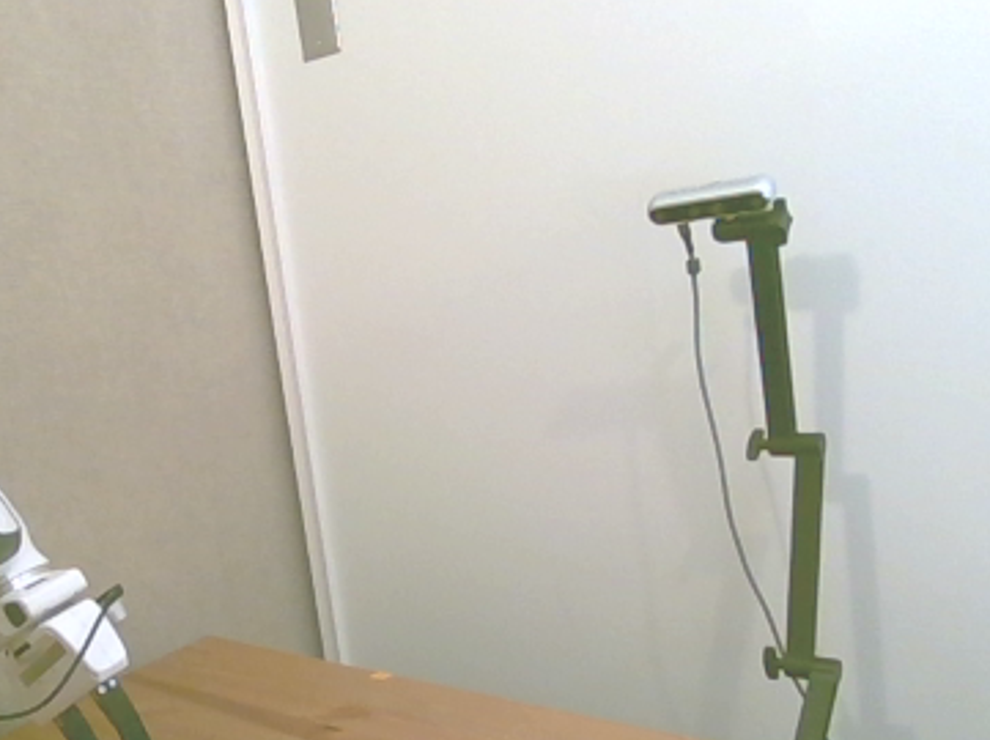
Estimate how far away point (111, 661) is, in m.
0.951
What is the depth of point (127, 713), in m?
0.987
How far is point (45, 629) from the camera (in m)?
0.955
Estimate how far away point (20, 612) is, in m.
0.959
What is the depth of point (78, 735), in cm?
105.4
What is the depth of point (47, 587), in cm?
96.1
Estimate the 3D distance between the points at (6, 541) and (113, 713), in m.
0.181
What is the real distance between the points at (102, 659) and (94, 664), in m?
0.009
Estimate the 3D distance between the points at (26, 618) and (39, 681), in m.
0.104
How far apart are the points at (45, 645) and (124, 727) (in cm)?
10.5
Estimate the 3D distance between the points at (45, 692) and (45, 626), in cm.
11.3
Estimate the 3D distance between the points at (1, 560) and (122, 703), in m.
0.168
